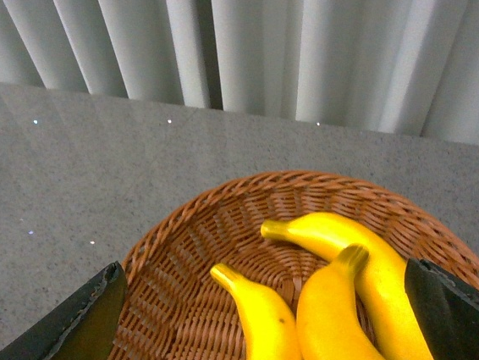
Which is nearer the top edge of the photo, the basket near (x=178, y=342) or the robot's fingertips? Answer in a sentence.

The robot's fingertips are closer to the top edge than the basket near (x=178, y=342).

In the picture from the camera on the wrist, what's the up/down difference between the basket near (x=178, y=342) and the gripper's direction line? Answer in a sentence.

In the gripper's frame, the basket's up/down displacement from the approach line is 15.7 cm down.

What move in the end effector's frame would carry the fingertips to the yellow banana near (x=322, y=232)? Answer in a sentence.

Using the gripper's own axes, the move from the fingertips to the yellow banana near (x=322, y=232) is 6.9 cm to the right, 9.7 cm down and 14.9 cm forward.

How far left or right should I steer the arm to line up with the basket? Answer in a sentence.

Lining my fingers up with the basket takes a sideways move of 4.6 cm to the left.

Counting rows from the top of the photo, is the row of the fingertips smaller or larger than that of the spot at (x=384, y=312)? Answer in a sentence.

The row number is smaller for the fingertips.

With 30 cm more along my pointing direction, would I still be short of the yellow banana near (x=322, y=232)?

No.

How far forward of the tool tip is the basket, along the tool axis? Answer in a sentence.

The along-axis distance from the fingertips to the basket works out to 8.9 cm.

